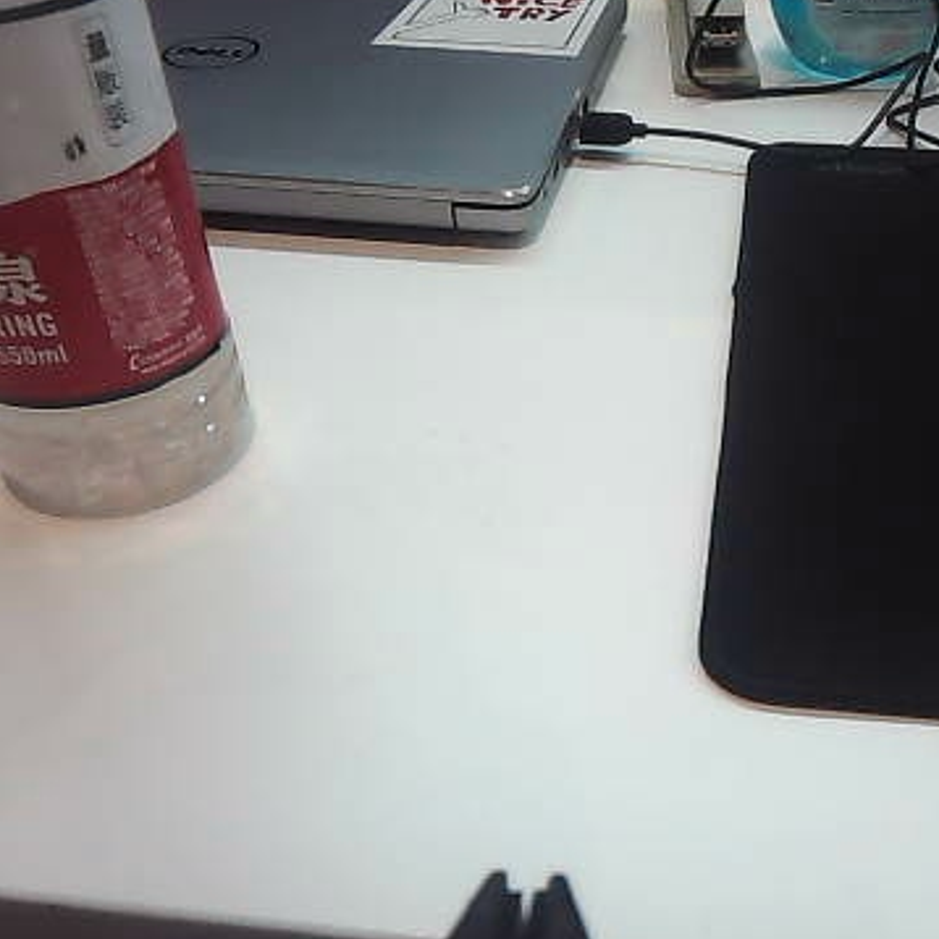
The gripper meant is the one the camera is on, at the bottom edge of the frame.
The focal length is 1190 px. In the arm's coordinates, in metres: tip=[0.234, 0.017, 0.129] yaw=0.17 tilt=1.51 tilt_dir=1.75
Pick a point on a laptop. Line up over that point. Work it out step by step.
Laptop: pixel (352, 85)
Spot straight below the gripper: below the image
Error right in the image ~ -0.117 m
Error up in the image ~ 0.418 m
Image right, in the arm's axes = (cos(yaw), sin(yaw)) = (cos(0.17), sin(0.17)) = (0.986, 0.169)
Image up, in the arm's axes = (-sin(yaw), cos(yaw)) = (-0.169, 0.986)
Move = error right * image right + error up * image up = -0.117 * (0.986, 0.169) + 0.418 * (-0.169, 0.986) = (-0.186, 0.392) m
Target = tip + move = (0.234, 0.017) + (-0.186, 0.392) = (0.048, 0.409) m
Distance to move = sqrt((-0.186)**2 + 0.392**2) = 0.434 m
Lined up before the move (within 0.02 m)? 0.434 >= 0.02, so no
